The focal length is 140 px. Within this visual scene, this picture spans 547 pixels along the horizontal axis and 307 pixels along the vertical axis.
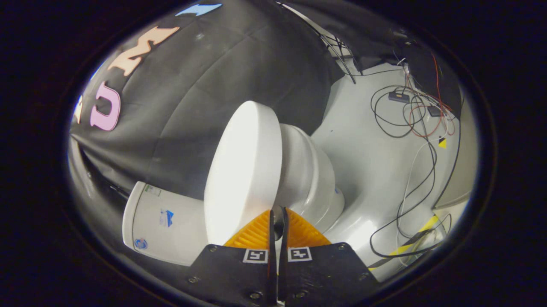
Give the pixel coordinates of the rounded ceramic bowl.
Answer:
[314,179]

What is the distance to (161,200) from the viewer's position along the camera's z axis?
1.326 feet
